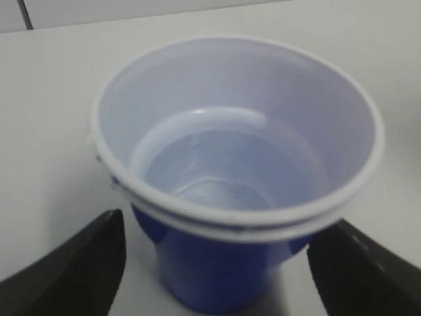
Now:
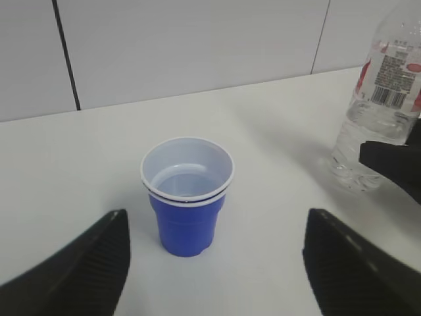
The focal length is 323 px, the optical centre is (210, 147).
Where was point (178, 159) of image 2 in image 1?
[202, 94]
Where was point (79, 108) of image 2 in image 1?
[30, 27]
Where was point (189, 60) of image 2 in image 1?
out of view
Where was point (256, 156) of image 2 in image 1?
hidden
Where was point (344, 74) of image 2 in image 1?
out of view
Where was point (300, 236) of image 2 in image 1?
out of view
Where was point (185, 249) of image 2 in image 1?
[219, 305]
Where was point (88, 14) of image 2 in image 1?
out of view
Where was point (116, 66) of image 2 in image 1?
out of view
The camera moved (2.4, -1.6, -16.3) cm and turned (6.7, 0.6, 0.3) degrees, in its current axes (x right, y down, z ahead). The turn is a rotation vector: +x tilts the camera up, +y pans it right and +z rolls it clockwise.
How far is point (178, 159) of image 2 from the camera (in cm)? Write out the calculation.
Same point in image 1: (202, 94)
Lens distortion: small
Without the rotation = (202, 94) rotated by (-6.7, -0.6, -0.3) degrees = (199, 132)
Parallax in y = 132 - 159 = -27 px
Pixels from centre = 132 - 147 = -15 px
Depth = (focal length * move down - pixels from centre * move ahead) / parallax = (323 * (-1.6) - (-15) * (-16.3)) / (-27) = (-516.8 - 244.5) / (-27) = -761.3 / (-27) = 28.2 cm
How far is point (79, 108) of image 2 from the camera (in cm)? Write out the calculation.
Same point in image 1: (30, 27)
Lens distortion: small
Without the rotation = (30, 27) rotated by (-6.7, -0.6, -0.3) degrees = (31, 69)
Parallax in x = 31 - 79 = -48 px
Pixels from centre = 31 - 210 = -179 px
Depth = (focal length * move right - pixels from centre * move ahead) / parallax = (323 * 2.4 - (-179) * (-16.3)) / (-48) = (775.2 - 2917.7) / (-48) = -2142.5 / (-48) = 44.6 cm
